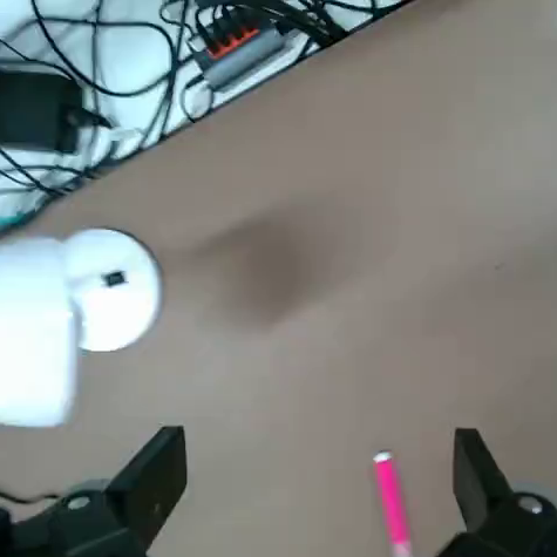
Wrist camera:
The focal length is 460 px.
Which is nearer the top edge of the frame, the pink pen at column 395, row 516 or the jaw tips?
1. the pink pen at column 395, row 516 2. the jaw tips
2
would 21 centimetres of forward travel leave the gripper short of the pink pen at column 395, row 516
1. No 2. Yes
2
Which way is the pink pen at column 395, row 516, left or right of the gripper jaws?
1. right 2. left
1
